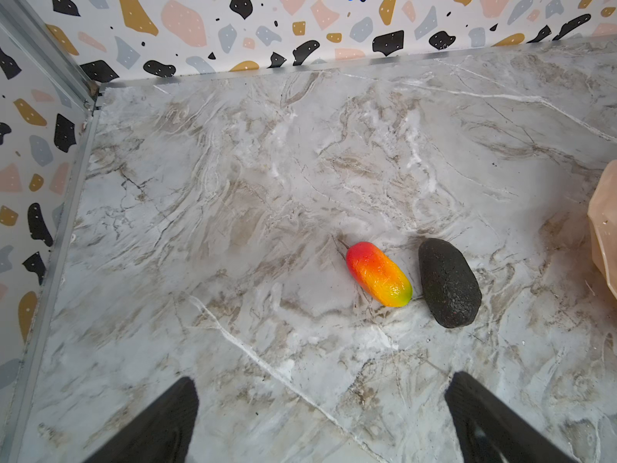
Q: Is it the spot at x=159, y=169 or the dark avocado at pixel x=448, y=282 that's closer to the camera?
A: The nearer to the camera, of the spot at x=159, y=169 and the dark avocado at pixel x=448, y=282, is the dark avocado at pixel x=448, y=282.
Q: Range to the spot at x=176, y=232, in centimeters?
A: Relative to the camera, the spot at x=176, y=232 sits at a depth of 33.8 cm.
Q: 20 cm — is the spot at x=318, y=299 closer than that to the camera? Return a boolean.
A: false
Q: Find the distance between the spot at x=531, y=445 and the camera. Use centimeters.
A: From the lens, the spot at x=531, y=445 is about 5.7 cm away.
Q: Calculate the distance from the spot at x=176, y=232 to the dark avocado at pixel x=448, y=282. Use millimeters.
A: Taking depth into account, the spot at x=176, y=232 and the dark avocado at pixel x=448, y=282 are 321 mm apart.
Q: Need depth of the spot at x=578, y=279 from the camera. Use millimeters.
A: The estimated depth of the spot at x=578, y=279 from the camera is 288 mm.
